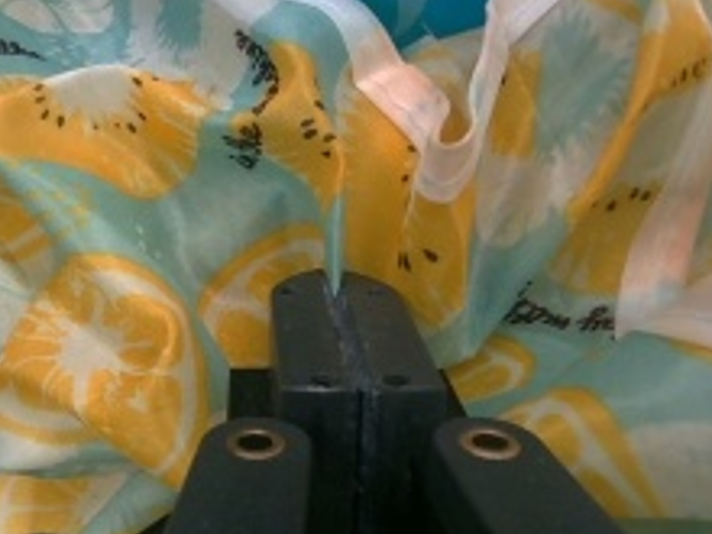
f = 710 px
Estimate the true distance between the surface at x=422, y=425 and the surface at x=331, y=101. In inches, please. Digits only. 2.0
Please tell me the depth of the surface at x=312, y=250 as seen from the camera. In inches, please. Digits only. 4.4
Distance of the surface at x=558, y=341 relative to the surface at x=312, y=250? In inches, please. Digits only. 1.5
Guess how far the surface at x=331, y=101 is from the lens. In inches, please. Digits only. 4.2
Taking depth into account, what's the distance between the surface at x=457, y=244 and the surface at x=241, y=445? In inches, please. Digits only. 1.8
Is the surface at x=241, y=445 less than 1 inch from the camera? Answer yes or no. no
Can you tell how far the surface at x=422, y=425 is from the camera? In inches, please. Digits only. 3.2
